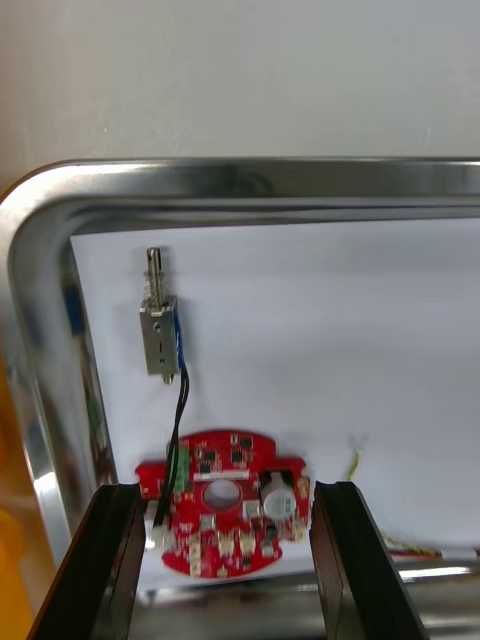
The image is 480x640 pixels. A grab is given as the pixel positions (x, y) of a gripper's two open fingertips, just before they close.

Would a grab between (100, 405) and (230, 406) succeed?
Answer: No

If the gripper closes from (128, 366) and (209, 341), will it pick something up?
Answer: Yes

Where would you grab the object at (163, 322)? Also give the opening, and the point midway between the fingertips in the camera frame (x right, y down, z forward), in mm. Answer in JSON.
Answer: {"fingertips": [[119, 327], [205, 317]], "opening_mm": 36, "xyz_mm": [-28, 5, 166]}

